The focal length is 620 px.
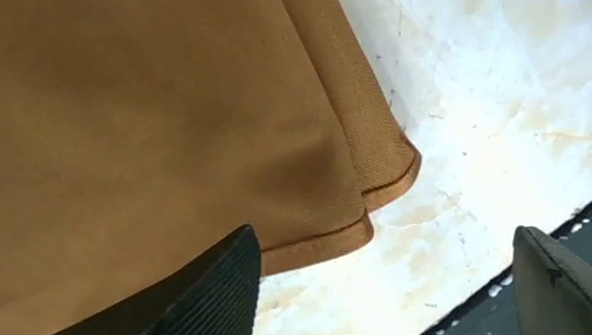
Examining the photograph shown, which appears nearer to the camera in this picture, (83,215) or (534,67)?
(83,215)

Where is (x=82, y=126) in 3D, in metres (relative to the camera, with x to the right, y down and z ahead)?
(-0.055, -0.011, 0.170)

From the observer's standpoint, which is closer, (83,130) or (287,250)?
(83,130)

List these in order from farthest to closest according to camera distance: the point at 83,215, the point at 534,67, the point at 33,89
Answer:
1. the point at 534,67
2. the point at 83,215
3. the point at 33,89

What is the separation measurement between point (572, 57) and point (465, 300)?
0.111 metres

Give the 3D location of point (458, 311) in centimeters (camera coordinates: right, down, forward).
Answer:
(7.1, 6.3, 26.1)

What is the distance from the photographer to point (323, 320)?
23.5 centimetres

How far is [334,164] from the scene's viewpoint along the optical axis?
183 mm

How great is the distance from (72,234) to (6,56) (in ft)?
0.176

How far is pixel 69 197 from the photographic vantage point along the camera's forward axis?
0.178 m

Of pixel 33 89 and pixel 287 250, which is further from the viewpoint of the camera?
pixel 287 250

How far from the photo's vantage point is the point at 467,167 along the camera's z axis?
0.730 ft

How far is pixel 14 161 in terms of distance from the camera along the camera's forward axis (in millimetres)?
169

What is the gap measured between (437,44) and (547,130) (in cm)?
6.6

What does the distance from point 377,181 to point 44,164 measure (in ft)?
0.311

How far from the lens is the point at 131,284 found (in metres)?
0.199

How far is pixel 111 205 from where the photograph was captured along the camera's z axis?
0.183m

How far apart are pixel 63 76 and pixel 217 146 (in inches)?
1.74

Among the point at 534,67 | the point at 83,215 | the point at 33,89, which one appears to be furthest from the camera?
the point at 534,67

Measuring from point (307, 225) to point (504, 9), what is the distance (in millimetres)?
95

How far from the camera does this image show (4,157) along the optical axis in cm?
16.8

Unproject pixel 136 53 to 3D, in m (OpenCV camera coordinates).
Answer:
(-0.040, -0.029, 0.164)

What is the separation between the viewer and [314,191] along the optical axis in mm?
188
